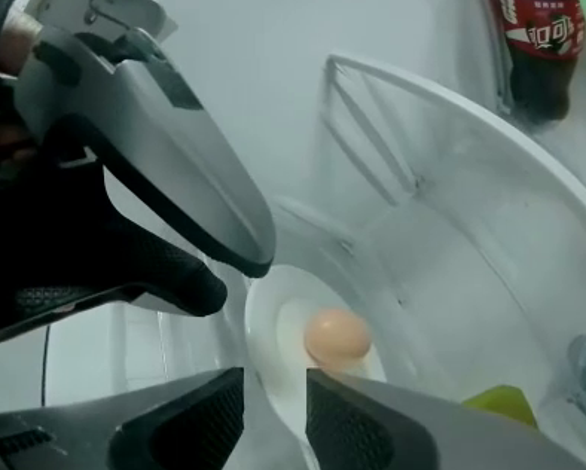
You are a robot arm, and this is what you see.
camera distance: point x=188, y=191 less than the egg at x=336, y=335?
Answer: Yep
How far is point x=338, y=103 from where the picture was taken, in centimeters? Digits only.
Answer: 21.7
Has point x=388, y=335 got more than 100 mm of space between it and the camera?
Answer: Yep
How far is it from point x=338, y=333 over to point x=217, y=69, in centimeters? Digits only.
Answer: 21.5
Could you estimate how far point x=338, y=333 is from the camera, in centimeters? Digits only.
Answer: 13.3
